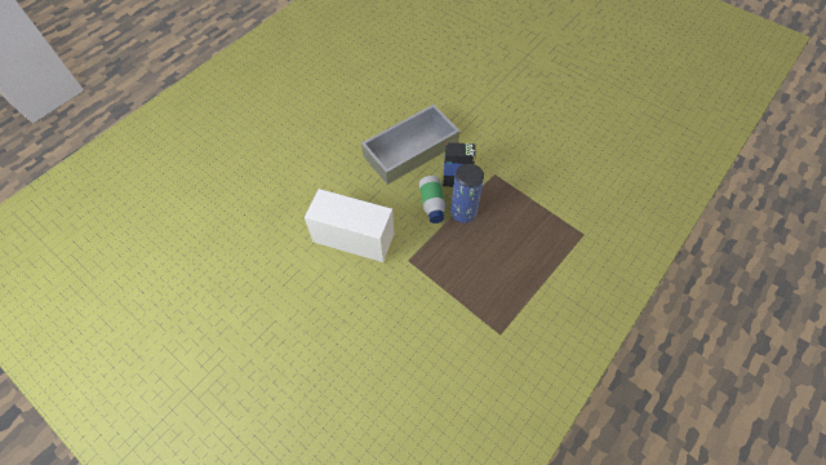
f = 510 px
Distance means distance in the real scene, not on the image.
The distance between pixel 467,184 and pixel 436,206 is 10.8 cm.
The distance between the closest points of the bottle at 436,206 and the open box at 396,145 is 4.9 cm.
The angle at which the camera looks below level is 60 degrees.
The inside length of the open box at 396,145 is 18.0 cm.
